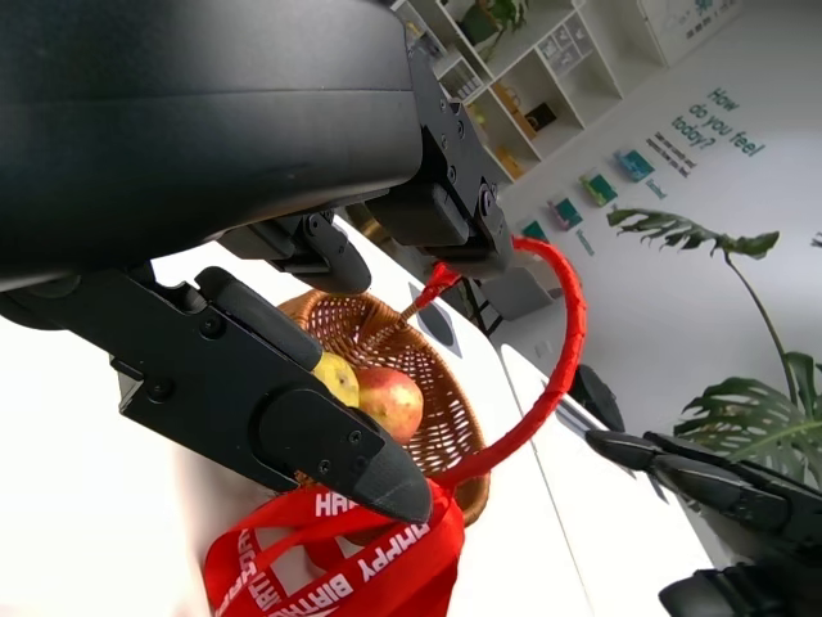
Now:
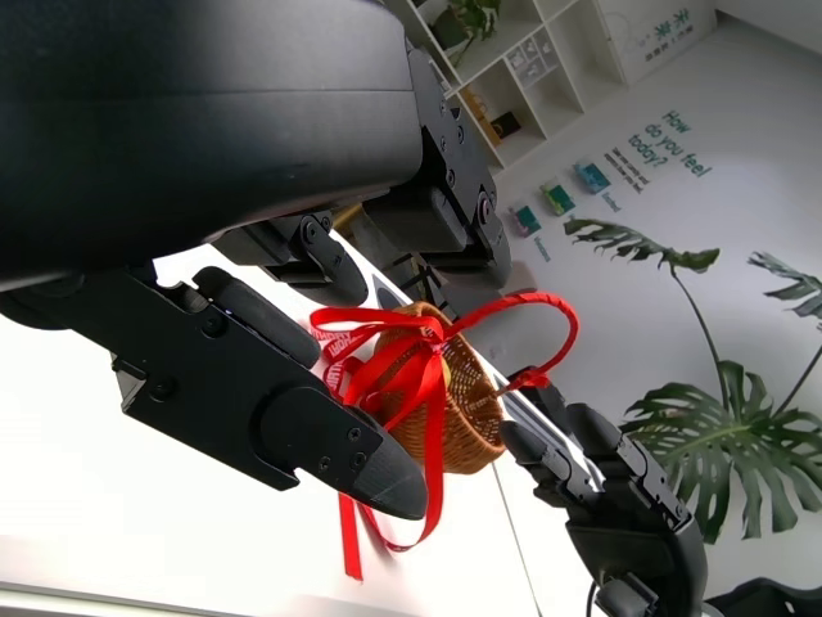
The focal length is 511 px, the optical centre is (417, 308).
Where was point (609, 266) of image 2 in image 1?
[657, 257]
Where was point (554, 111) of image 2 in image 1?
[590, 98]
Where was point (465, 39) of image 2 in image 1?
[495, 32]
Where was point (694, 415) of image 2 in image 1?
[758, 412]
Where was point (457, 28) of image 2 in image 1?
[486, 22]
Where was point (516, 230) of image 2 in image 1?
[557, 224]
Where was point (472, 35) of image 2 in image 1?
[501, 27]
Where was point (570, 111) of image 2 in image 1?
[608, 97]
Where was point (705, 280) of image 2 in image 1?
[764, 267]
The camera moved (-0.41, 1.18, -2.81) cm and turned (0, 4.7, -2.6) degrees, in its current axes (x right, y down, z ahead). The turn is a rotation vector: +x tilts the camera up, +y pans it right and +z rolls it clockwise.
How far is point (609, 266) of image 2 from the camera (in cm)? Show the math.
Match in image 1: (657, 257)
Lens distortion: small
Corrected for the turn = (657, 257) rotated by (0, -4.7, 2.6) degrees = (610, 268)
Shift in y = 268 - 266 = 2 px, too small to triangulate
Depth by eye ≈ 319.4 cm
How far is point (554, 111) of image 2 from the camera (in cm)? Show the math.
Match in image 1: (590, 98)
Lens distortion: small
Corrected for the turn = (590, 98) rotated by (0, -4.7, 2.6) degrees = (553, 110)
Shift in x = 553 - 554 = -1 px, too small to triangulate
Depth by eye ≈ 409.4 cm
